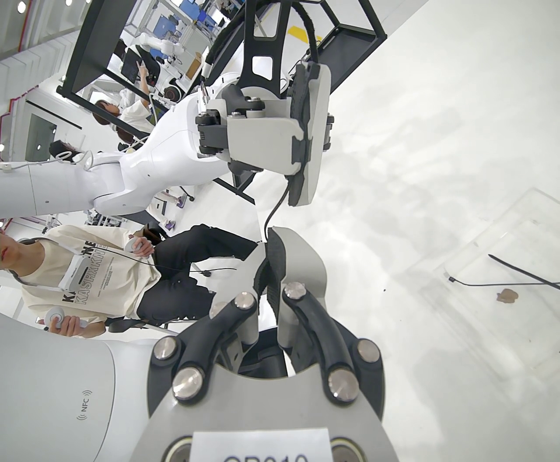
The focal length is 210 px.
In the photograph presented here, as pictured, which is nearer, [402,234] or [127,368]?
[402,234]

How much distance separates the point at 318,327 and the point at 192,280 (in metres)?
0.914

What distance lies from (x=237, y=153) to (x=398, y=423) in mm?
252

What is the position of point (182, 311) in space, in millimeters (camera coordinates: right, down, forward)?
(-349, 304, 832)

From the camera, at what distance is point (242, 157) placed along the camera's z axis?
0.343 feet

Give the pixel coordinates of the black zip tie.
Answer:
(267,225)

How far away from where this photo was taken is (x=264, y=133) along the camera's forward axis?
3.49 inches

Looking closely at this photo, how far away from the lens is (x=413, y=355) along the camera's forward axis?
0.185m

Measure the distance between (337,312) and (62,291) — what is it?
3.311 ft

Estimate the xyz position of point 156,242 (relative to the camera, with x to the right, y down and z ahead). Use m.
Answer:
(-0.536, 0.042, 0.989)

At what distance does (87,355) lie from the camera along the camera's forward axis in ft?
1.039

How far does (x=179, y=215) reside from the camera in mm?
2703

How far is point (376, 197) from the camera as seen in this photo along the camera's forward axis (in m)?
0.261

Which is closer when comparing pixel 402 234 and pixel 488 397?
pixel 488 397

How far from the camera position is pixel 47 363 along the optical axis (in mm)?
262

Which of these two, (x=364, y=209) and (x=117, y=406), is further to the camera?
(x=117, y=406)

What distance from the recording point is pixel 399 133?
0.265 m

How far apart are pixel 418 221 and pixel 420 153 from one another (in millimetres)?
86
